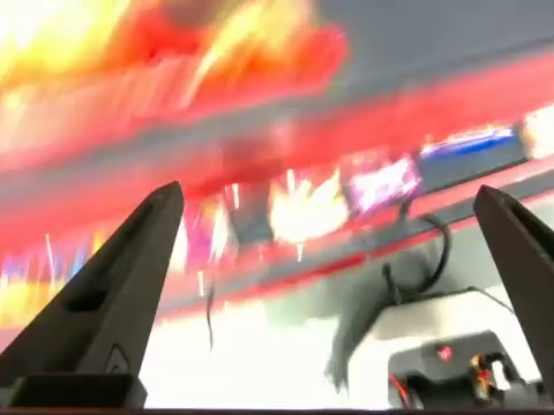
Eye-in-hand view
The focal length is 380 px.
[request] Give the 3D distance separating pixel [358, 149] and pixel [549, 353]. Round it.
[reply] ~14 centimetres
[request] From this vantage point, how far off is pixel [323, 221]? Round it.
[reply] ~59 centimetres
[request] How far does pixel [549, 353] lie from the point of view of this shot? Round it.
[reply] ~9 centimetres
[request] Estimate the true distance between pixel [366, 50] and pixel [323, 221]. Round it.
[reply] ~41 centimetres
